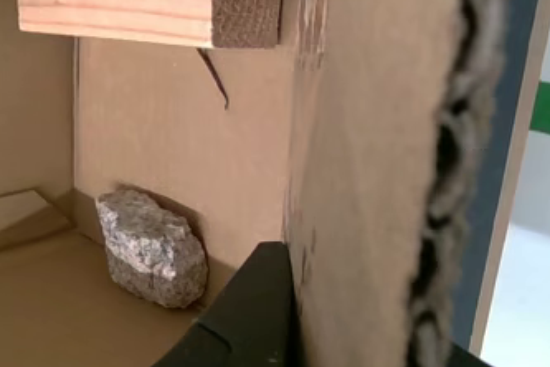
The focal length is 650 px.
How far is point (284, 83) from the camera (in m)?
0.24
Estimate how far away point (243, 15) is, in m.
0.22
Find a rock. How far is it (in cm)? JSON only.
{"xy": [156, 258], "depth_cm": 28.4}
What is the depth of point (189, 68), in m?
0.28
